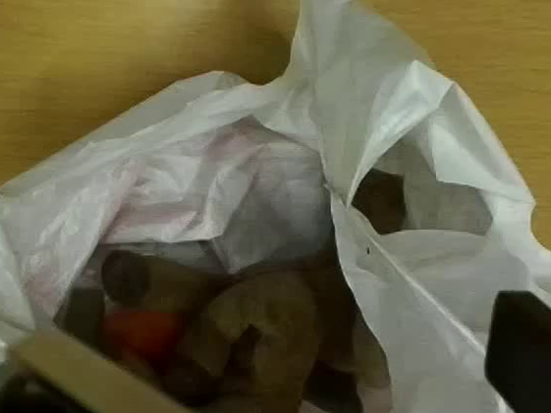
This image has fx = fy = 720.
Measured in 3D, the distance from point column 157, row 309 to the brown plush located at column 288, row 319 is 70 millimeters.
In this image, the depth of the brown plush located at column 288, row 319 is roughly 377 millimeters.
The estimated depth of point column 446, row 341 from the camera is 309 millimeters.
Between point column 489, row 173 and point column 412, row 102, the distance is 51 millimeters.
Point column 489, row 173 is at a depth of 322 millimeters.
